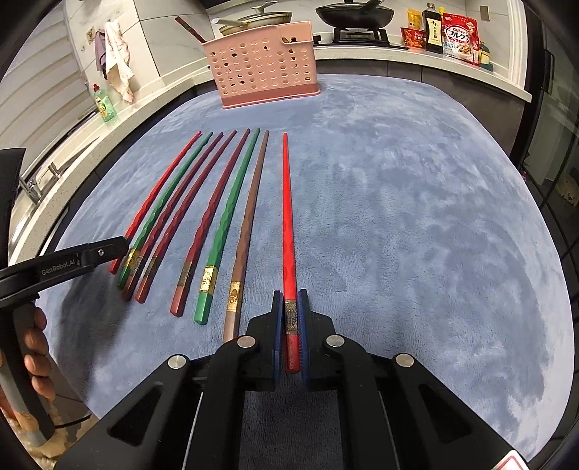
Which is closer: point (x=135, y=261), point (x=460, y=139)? point (x=135, y=261)
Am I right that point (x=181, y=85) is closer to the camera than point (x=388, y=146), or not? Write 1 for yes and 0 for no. 0
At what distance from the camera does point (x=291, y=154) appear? approx. 22 centimetres
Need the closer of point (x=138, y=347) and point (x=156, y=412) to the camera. point (x=156, y=412)
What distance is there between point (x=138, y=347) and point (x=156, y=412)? approx. 11 centimetres
